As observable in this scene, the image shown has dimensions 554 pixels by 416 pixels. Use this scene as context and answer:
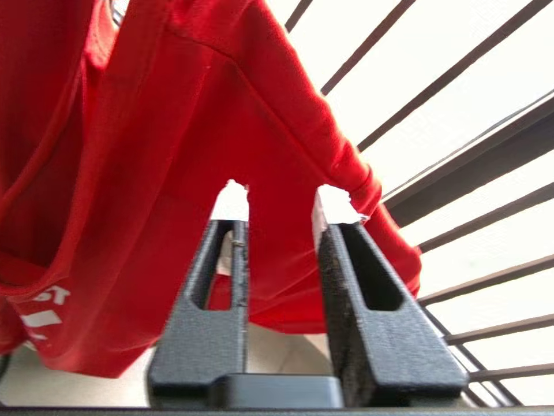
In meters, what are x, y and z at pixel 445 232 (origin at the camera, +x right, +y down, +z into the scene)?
(0.346, 0.050, 0.800)

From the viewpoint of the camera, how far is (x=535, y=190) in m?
0.677

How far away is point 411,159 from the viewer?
816 millimetres

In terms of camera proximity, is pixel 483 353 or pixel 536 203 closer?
pixel 536 203

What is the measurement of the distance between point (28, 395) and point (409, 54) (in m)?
1.008

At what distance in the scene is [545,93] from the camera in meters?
0.625

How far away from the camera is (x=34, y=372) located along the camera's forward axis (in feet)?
2.563

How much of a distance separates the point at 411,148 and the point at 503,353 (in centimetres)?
58.1

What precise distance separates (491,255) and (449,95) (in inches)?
14.17

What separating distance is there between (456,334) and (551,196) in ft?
1.455

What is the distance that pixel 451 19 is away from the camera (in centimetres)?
61.4

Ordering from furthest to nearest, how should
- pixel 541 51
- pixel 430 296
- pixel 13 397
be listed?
pixel 430 296
pixel 13 397
pixel 541 51

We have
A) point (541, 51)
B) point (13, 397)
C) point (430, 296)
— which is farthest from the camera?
point (430, 296)

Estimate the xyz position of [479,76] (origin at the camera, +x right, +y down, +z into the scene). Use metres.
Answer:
(0.337, -0.220, 0.651)

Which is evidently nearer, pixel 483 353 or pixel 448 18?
pixel 448 18

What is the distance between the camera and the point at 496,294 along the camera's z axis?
0.869 metres

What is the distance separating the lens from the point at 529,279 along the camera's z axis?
80.1cm

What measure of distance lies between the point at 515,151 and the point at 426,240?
274 millimetres

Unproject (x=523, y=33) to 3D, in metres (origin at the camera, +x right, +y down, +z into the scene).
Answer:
(0.368, -0.261, 0.589)

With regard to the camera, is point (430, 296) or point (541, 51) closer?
point (541, 51)

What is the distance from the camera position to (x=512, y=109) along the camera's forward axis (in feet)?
2.170

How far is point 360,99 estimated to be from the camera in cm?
76.0

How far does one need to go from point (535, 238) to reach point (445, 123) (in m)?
0.281
